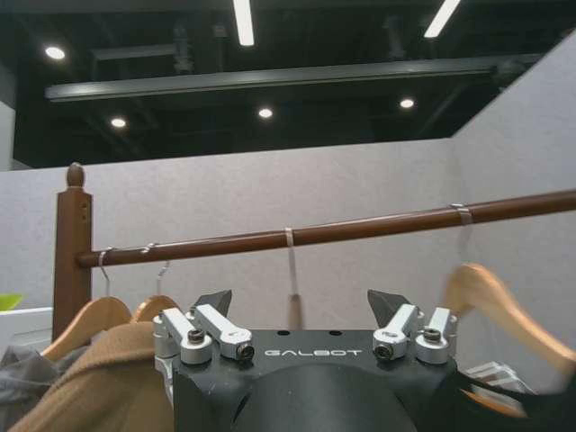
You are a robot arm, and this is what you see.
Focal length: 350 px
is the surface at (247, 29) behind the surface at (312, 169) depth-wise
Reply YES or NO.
YES

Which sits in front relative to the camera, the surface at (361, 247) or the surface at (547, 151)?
the surface at (547, 151)

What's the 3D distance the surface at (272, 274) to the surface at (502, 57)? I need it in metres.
3.61 metres

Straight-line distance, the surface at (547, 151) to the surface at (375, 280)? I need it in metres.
1.05 metres

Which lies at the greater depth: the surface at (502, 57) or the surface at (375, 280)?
the surface at (502, 57)

